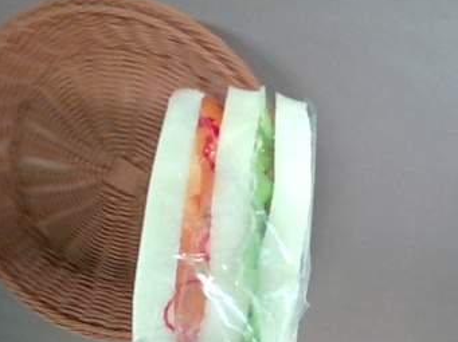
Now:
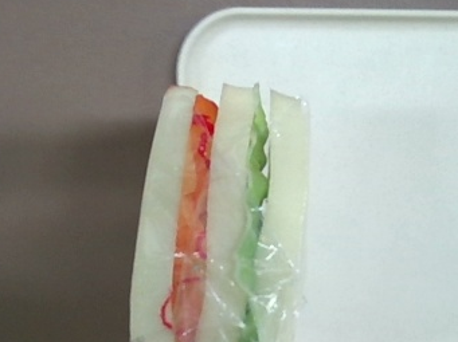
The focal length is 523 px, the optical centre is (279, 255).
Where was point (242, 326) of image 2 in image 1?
moved
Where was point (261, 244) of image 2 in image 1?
moved
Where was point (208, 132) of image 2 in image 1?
moved
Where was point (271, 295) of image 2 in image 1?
moved
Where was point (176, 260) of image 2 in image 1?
moved
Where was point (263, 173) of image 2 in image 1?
moved
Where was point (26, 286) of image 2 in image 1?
[436, 241]
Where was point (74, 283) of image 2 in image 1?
out of view
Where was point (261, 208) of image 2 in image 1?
moved
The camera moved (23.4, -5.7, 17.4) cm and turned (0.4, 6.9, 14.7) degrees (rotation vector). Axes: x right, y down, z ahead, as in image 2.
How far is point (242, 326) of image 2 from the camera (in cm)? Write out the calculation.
Same point in image 1: it moved, so can't triangulate
Estimated depth ≈ 13.0 cm
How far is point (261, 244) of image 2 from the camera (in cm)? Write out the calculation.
Same point in image 1: it moved, so can't triangulate
Estimated depth ≈ 13.5 cm
